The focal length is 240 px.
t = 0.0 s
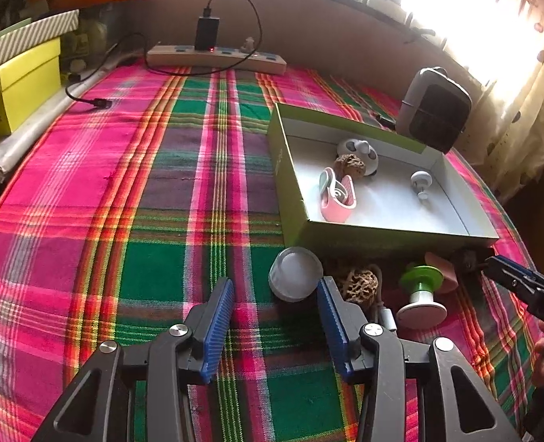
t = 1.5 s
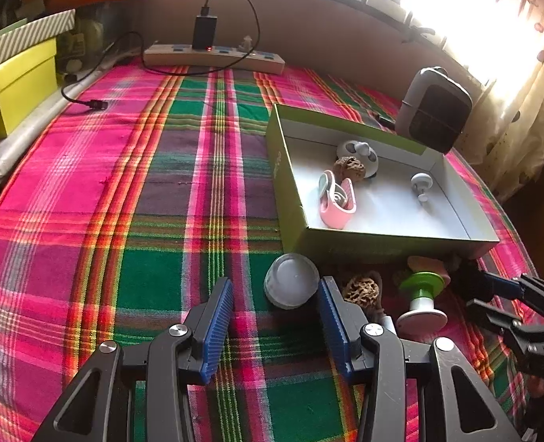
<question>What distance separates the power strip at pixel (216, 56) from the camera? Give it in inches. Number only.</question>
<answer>13.4</answer>
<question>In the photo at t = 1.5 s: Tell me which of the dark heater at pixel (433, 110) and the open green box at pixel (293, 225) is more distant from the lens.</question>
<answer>dark heater</answer>
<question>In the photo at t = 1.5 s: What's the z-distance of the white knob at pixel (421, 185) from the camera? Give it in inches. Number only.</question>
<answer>9.1</answer>
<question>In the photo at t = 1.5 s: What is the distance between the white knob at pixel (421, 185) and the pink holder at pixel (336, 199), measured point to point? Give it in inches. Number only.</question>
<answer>5.3</answer>
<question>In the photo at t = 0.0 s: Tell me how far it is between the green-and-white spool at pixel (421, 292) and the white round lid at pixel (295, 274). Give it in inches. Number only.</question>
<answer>3.2</answer>
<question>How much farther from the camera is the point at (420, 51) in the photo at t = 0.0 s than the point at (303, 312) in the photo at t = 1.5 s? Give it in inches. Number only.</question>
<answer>13.0</answer>
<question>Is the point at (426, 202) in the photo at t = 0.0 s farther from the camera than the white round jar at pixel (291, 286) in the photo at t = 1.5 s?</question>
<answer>yep</answer>
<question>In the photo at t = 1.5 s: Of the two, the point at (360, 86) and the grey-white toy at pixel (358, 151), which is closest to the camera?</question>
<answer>grey-white toy at pixel (358, 151)</answer>
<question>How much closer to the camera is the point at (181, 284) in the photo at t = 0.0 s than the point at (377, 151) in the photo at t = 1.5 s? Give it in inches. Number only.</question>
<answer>5.4</answer>
